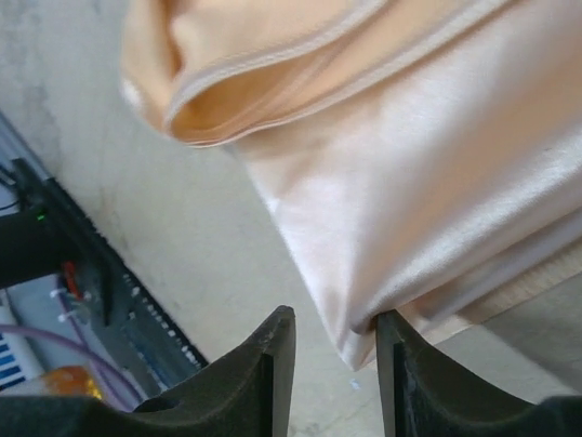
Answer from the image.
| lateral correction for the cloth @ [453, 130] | right |
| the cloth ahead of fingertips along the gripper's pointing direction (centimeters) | 3.0 |
